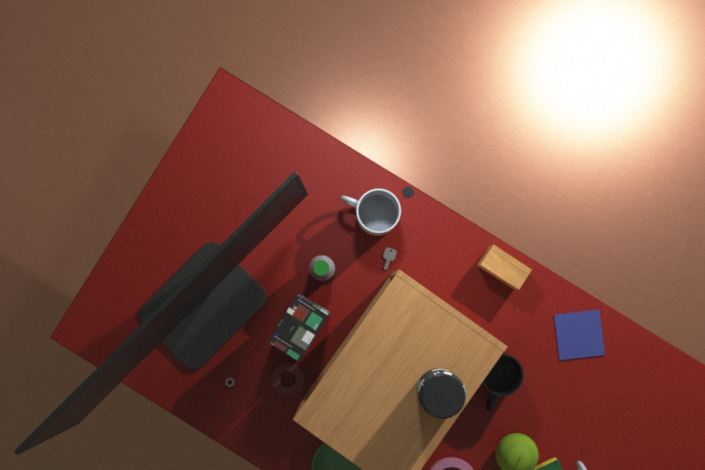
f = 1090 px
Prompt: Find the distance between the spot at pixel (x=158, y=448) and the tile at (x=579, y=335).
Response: 3.9 feet.

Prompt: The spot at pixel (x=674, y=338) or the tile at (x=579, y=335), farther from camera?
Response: The spot at pixel (x=674, y=338).

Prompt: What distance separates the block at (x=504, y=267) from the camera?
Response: 7.0 feet.

